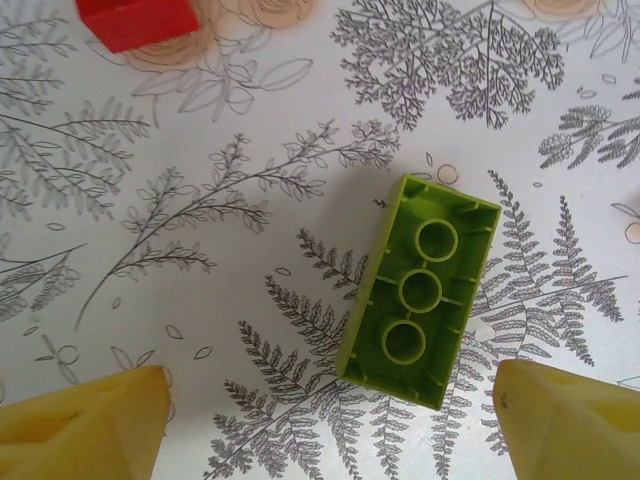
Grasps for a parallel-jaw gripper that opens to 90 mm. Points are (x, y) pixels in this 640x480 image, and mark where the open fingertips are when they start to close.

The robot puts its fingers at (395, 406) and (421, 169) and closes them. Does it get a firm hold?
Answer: Yes

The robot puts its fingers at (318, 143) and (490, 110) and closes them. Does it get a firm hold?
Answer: No

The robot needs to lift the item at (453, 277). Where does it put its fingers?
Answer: [[330, 261], [482, 312]]

